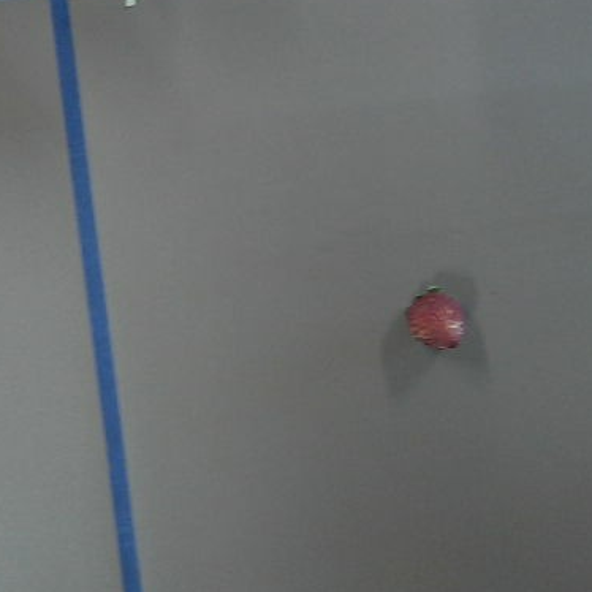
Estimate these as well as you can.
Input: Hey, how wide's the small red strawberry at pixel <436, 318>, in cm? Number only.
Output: 3.1
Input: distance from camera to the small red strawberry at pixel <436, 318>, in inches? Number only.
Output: 15.2
